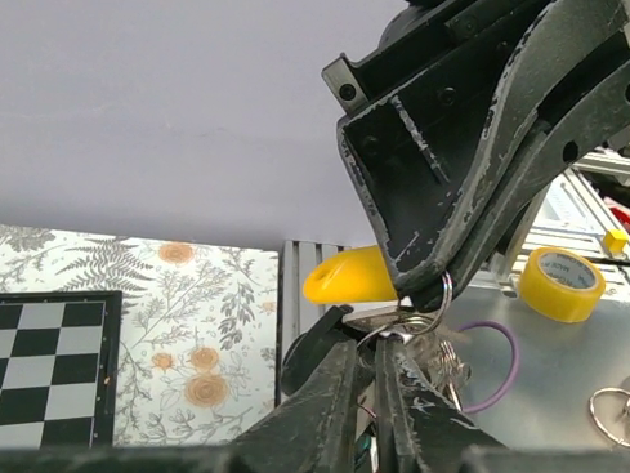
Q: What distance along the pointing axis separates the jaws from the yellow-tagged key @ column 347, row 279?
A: 2.1 cm
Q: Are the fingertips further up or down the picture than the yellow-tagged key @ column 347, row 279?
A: Down
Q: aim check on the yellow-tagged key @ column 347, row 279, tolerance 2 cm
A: Yes
